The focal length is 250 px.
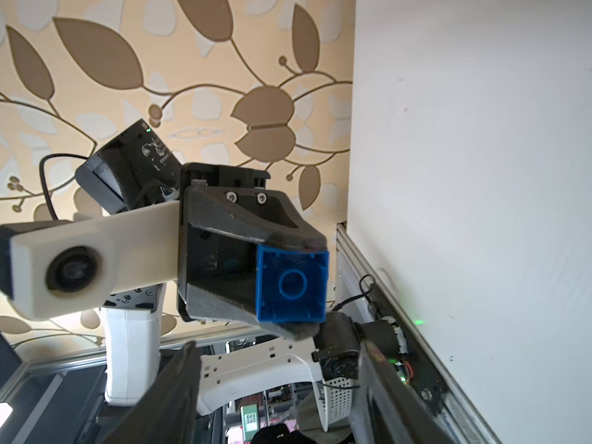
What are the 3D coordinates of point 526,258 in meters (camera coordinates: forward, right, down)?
(0.215, 0.185, 0.027)

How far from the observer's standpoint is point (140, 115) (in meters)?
0.490

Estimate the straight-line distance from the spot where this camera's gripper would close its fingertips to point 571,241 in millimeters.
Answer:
217

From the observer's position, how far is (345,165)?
622mm

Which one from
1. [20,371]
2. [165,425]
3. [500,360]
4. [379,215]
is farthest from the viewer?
[20,371]

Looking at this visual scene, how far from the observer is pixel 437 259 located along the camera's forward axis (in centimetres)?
31.6

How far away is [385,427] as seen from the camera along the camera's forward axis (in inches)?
3.09

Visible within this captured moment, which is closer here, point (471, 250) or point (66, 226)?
point (66, 226)

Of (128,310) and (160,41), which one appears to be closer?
(128,310)

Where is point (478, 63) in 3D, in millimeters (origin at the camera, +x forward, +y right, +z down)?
(228, 159, -130)

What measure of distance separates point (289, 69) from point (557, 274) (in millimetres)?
500

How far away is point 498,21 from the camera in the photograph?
0.675 ft

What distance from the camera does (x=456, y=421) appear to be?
0.325 metres

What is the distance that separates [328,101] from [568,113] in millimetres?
432

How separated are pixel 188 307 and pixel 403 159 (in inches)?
12.35

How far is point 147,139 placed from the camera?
22.7 cm

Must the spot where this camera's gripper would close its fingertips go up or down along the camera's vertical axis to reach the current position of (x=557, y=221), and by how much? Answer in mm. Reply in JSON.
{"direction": "up", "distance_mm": 50}

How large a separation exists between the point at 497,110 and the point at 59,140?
72.3cm

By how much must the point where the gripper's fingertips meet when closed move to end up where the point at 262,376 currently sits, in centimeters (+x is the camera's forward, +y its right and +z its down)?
(28.7, -4.7, 17.3)

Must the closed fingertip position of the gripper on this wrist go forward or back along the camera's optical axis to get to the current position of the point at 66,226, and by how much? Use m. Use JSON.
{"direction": "forward", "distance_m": 0.028}

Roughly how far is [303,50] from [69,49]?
44.5cm

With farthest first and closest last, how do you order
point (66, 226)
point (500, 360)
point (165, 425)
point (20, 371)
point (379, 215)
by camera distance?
point (20, 371) > point (379, 215) > point (500, 360) > point (66, 226) > point (165, 425)

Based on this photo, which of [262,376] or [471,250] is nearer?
[471,250]

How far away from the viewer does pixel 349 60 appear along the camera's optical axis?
528mm

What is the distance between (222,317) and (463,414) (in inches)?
13.00

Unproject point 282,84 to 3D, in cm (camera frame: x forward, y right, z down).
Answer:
(51.8, -3.0, -27.1)

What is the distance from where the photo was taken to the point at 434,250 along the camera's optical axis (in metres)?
0.317
